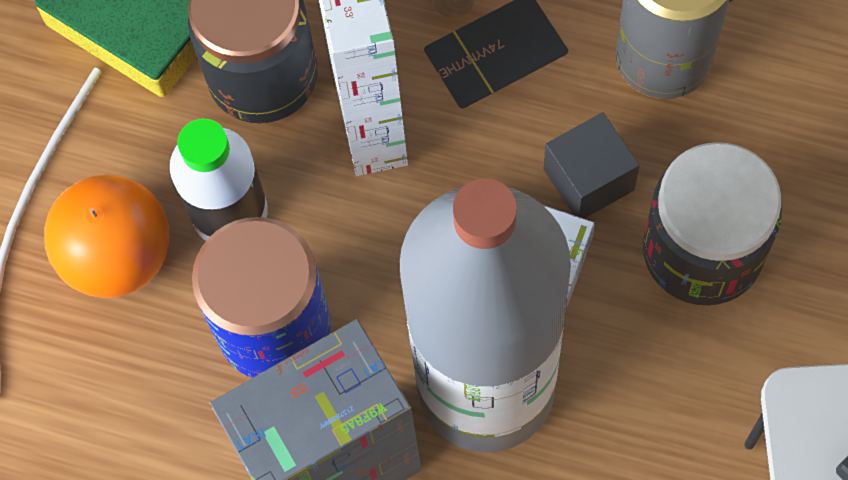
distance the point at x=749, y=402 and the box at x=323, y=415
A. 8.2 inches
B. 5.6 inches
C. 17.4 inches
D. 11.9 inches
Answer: D
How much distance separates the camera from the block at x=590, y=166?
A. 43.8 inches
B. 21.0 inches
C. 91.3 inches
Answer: A
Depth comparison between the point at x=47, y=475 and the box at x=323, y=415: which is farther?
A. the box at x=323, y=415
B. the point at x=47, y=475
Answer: B
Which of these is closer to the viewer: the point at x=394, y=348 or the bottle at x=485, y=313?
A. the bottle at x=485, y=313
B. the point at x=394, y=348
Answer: A
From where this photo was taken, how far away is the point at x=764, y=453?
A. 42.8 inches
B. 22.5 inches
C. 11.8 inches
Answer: A
